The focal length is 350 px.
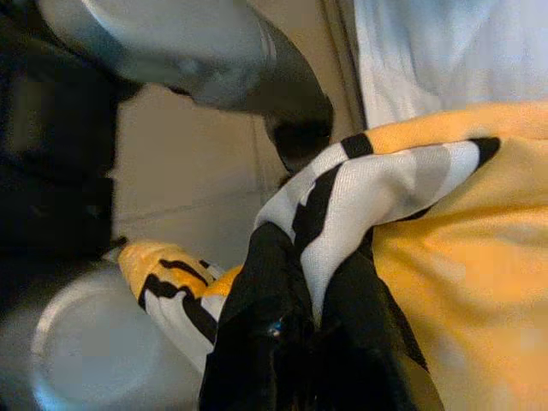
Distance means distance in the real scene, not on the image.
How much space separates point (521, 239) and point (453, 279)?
0.85 inches

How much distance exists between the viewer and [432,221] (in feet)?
0.319

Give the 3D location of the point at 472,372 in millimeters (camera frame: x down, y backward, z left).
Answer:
(42, -88, -51)

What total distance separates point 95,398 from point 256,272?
0.196m

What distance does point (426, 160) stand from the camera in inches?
3.07

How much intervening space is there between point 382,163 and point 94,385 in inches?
8.36

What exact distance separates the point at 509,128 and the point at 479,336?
0.054m

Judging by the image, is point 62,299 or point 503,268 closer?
point 503,268

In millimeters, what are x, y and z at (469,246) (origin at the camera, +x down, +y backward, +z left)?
(11, -95, -54)

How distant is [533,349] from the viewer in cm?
8.7

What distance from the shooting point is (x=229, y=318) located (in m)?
0.064

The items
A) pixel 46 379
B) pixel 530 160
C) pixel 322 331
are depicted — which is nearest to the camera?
pixel 322 331

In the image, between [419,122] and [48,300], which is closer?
[419,122]

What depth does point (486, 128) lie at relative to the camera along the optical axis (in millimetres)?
83

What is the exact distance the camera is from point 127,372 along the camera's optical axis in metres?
0.205

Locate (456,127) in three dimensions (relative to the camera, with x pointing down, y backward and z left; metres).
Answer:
(-0.018, -0.082, -0.044)

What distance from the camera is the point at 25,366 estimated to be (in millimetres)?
194

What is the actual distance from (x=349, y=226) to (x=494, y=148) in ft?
0.138

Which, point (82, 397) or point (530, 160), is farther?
point (82, 397)

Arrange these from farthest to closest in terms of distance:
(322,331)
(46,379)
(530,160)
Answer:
1. (46,379)
2. (530,160)
3. (322,331)

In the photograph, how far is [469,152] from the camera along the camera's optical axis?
0.079m

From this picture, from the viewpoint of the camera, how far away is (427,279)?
0.315 feet
